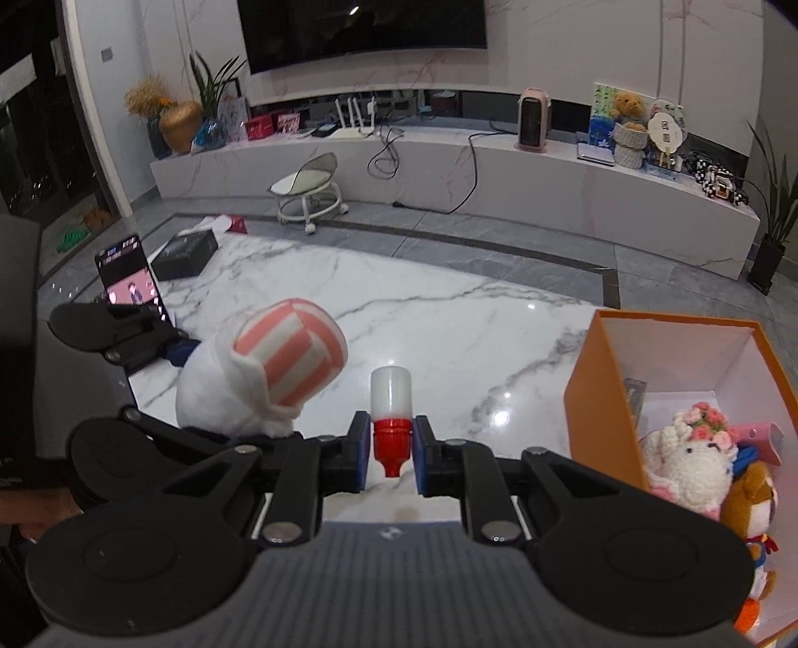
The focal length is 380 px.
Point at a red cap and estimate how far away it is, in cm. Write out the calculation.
Location: (392, 432)
Opposite edges: (392, 418), (392, 477)
Apparent size = 477 − 418 = 59 px
True size ≈ 2.2 cm
Depth = focal length × true size / apparent size = 380 × 2.2 / 59 = 14.2 cm
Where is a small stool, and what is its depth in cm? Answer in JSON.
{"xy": [311, 183], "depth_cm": 143.3}
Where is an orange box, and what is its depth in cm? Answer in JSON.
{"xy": [683, 377], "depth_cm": 31.3}
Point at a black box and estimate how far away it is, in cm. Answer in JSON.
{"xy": [184, 257], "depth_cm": 56.8}
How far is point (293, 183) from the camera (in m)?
1.340
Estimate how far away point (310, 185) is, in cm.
142.4
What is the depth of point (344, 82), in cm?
149.9
